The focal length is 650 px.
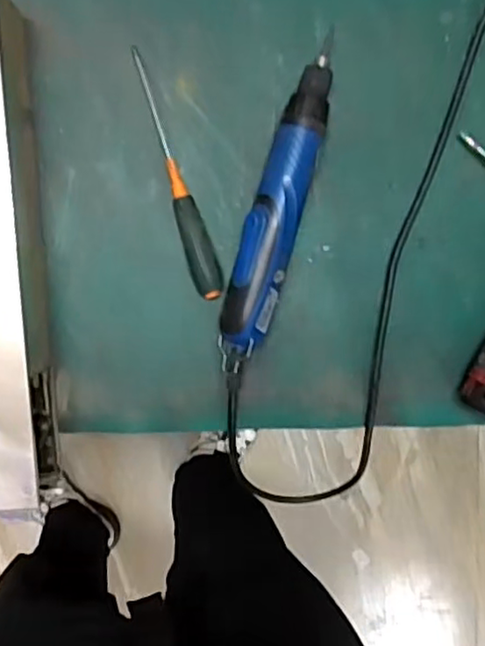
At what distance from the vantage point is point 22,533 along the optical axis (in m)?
1.320

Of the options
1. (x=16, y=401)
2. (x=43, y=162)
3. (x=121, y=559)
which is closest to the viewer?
(x=16, y=401)

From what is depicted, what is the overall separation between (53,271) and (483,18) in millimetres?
418

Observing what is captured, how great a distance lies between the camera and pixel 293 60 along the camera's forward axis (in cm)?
54.8

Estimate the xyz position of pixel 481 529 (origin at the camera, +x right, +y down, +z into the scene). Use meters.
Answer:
(0.501, 0.434, 1.362)

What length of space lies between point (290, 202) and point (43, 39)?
0.797 ft

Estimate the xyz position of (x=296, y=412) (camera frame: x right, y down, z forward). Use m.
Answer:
(0.048, 0.080, 0.578)

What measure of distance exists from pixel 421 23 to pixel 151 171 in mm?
259

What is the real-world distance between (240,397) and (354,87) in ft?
0.921

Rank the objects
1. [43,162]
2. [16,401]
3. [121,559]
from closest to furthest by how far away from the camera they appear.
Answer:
[16,401] → [43,162] → [121,559]

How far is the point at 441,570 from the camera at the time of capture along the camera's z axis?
1371mm

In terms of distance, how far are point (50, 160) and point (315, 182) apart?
22.5 cm

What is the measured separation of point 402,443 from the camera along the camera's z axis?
1.326m

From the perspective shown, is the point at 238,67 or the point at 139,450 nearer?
the point at 238,67

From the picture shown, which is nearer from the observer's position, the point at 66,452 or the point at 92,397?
the point at 92,397

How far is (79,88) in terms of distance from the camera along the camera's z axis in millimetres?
543

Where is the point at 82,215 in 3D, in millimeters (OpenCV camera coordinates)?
(-136, -92, 554)

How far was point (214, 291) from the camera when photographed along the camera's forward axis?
1.804 feet

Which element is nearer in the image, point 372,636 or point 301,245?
point 301,245

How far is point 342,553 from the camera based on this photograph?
133.0 cm

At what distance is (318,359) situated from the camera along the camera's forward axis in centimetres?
57.5

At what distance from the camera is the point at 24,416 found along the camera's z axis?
18.89 inches

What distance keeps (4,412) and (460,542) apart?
45.70 inches
